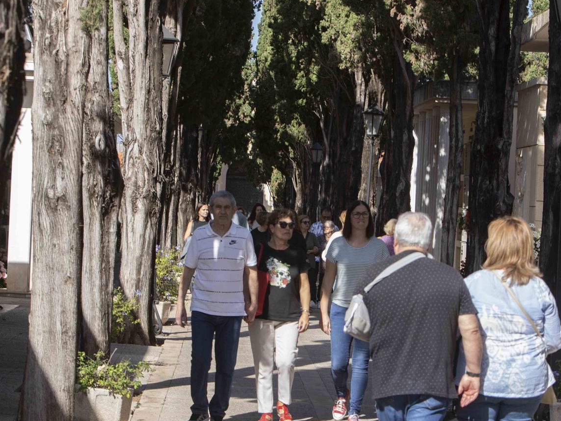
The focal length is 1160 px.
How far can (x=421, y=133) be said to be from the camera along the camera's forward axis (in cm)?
4029

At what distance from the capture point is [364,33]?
25.5m

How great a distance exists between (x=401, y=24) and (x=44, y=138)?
15747 millimetres

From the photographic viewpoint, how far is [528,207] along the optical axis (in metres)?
25.0

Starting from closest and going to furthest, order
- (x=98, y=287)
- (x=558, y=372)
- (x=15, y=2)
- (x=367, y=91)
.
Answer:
(x=15, y=2) → (x=558, y=372) → (x=98, y=287) → (x=367, y=91)

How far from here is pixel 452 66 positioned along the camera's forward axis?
73.9 ft

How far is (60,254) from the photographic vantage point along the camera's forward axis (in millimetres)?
8107

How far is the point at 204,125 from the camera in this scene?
113 feet

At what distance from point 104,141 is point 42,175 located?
10.4 feet

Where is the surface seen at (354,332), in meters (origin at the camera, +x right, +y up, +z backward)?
(0.39, -0.65, -6.20)

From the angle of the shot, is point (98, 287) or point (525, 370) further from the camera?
point (98, 287)

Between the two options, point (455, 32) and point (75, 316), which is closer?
point (75, 316)

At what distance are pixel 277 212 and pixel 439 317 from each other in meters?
4.20

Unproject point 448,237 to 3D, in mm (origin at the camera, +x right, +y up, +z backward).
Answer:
(3056, -493, -21085)

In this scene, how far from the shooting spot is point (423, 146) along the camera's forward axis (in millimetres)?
39682

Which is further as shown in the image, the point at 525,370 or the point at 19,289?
the point at 19,289

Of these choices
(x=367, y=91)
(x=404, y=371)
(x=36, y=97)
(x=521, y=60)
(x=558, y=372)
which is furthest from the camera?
(x=521, y=60)

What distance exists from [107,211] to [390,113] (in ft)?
51.6

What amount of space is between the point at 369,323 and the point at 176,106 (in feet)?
61.0

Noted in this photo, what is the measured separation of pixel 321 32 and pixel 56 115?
923 inches

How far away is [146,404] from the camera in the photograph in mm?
10951

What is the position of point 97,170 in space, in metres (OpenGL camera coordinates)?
(-1.83, 0.40, -11.63)

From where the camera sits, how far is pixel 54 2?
802 cm
